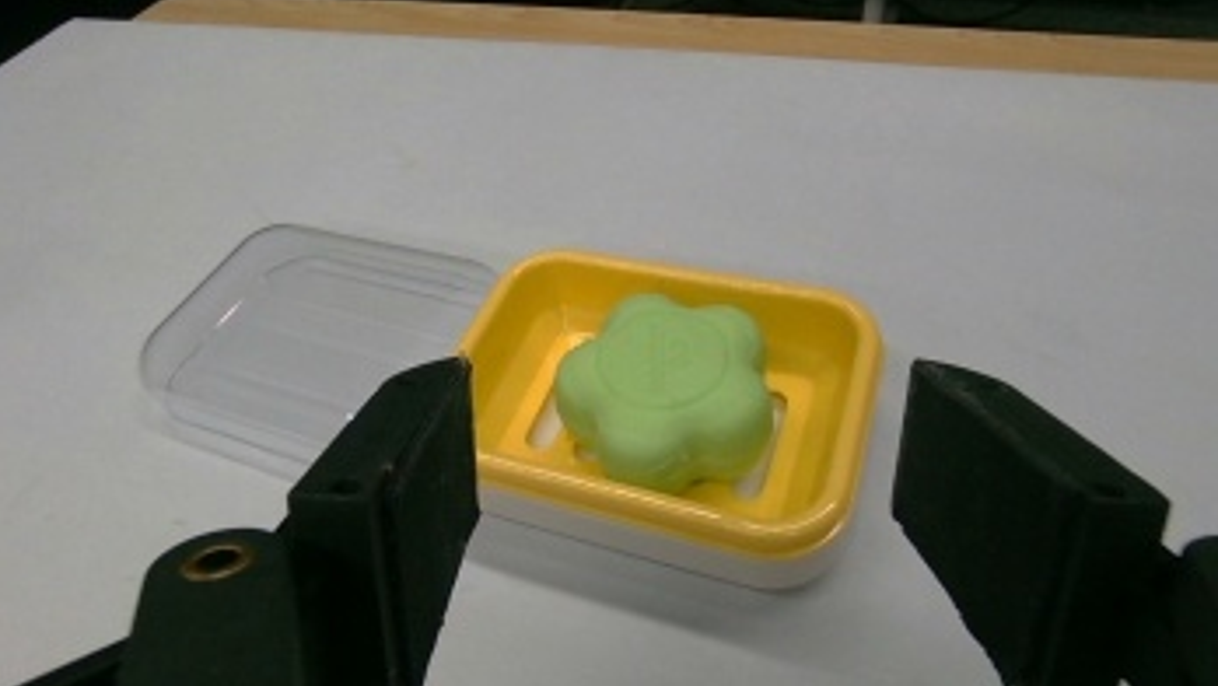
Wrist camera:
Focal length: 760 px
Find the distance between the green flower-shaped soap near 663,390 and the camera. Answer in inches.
8.3 in
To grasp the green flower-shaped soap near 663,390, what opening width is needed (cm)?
6.2 cm
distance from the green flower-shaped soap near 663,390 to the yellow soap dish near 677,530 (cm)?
3.8 cm
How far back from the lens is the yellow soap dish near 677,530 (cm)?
20.1 cm
